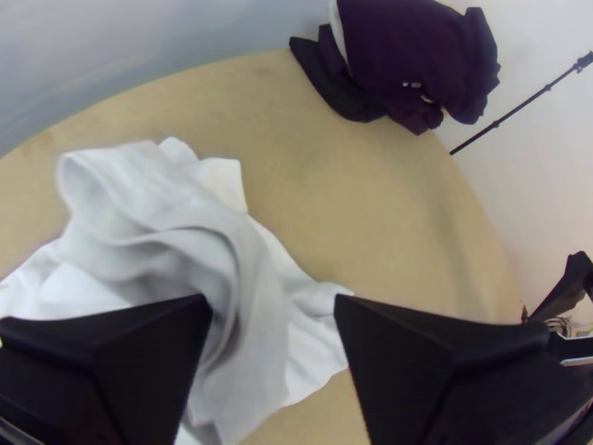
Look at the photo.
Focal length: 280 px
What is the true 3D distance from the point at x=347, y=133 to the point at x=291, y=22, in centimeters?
Close to 34.7 centimeters.
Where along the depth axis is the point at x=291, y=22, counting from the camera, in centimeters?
The point at x=291, y=22 sits about 51.6 centimeters away.
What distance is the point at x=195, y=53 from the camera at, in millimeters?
The camera is 426 millimeters from the point at x=195, y=53.
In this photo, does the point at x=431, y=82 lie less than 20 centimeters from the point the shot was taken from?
no
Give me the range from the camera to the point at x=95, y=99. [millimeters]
The camera is 339 millimeters from the point at x=95, y=99.
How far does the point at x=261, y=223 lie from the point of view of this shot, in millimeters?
That's 277 millimeters.
